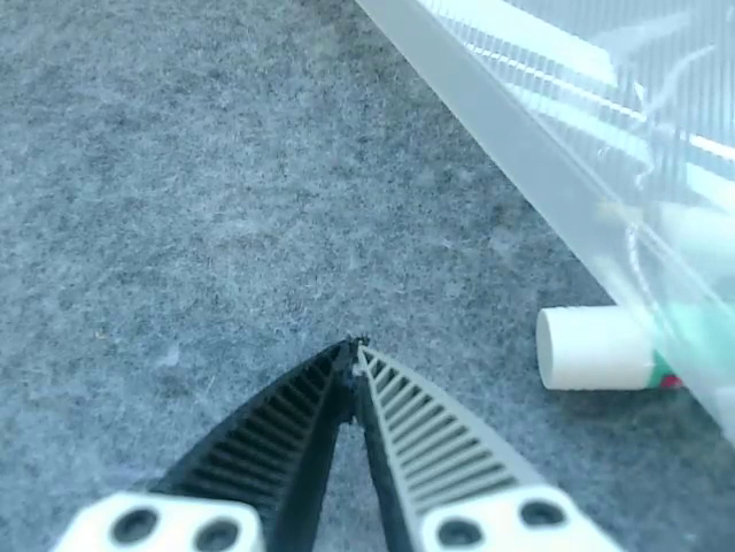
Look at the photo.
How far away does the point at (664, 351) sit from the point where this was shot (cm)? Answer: Approx. 11.7 cm.
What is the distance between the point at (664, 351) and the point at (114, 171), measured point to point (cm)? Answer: Approx. 16.5 cm.
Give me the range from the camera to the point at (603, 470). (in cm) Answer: Approx. 12.9 cm.
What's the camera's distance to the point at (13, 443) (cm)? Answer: Approx. 15.3 cm.
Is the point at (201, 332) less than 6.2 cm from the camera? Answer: No.
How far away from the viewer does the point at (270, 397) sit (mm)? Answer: Approx. 108 mm.
